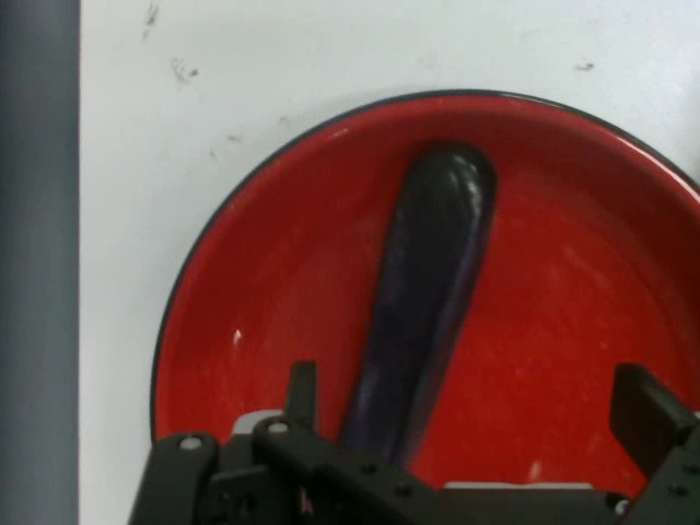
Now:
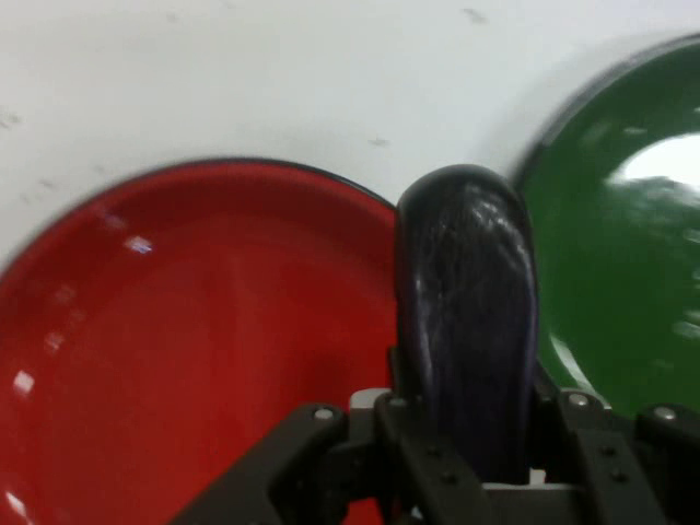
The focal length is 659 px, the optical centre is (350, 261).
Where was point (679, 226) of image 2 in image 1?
out of view
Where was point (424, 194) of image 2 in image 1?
moved
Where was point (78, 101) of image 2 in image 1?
[260, 52]
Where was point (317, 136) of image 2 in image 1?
[517, 68]
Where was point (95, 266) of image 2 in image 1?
[292, 219]
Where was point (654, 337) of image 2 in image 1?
out of view
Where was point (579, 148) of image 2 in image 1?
out of view
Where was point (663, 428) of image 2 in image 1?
on the gripper
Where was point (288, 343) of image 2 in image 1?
[495, 294]
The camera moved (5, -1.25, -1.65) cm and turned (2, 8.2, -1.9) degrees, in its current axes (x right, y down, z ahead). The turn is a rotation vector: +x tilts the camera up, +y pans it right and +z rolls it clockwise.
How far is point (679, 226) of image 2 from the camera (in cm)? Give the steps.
In image 1: out of view, so can't triangulate
Estimated depth ≈ 30.4 cm
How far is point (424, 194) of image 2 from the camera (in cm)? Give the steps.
In image 1: it moved, so can't triangulate
Estimated depth ≈ 16.0 cm
